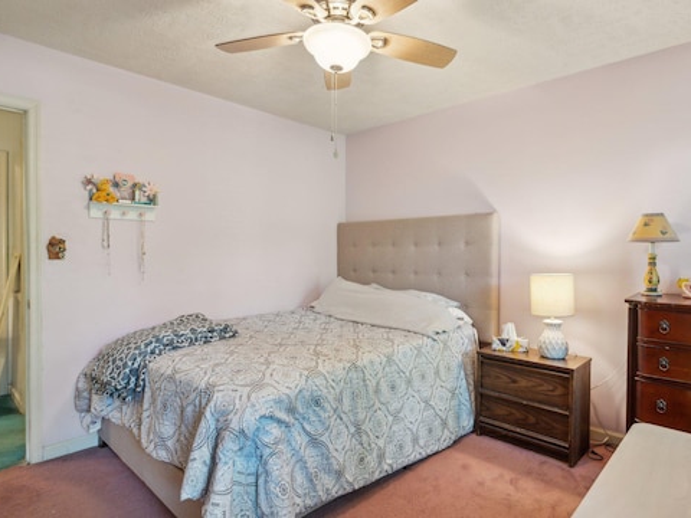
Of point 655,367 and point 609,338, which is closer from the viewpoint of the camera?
point 655,367

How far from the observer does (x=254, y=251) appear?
3444mm

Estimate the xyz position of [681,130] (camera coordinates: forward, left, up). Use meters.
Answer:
(2.21, -1.89, 0.72)

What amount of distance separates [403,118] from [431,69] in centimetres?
98

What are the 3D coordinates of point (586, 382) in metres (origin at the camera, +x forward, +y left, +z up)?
(2.38, -1.44, -0.73)

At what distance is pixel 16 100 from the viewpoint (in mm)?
2414

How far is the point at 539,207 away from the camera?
9.17 ft

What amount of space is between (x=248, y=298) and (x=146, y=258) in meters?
0.84

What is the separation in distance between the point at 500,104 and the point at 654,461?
8.66 feet

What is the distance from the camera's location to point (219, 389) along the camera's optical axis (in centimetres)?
169

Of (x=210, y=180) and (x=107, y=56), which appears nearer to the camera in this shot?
(x=107, y=56)

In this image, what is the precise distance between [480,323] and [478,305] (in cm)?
13

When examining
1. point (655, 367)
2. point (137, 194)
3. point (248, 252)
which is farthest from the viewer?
point (248, 252)

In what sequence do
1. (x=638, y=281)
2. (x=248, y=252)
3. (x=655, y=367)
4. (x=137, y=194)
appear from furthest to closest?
(x=248, y=252) > (x=137, y=194) > (x=638, y=281) > (x=655, y=367)

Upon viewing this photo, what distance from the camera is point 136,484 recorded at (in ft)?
7.36

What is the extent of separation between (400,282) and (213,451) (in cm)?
219

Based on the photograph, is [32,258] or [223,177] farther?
[223,177]

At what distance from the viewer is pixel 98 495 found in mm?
2159

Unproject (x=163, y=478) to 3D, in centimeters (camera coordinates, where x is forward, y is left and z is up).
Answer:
(199, 84, -102)

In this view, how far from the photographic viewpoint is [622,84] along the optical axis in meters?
2.41

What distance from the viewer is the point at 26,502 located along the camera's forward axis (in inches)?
83.1

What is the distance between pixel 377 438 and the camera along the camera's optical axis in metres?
2.09

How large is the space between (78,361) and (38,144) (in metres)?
1.30
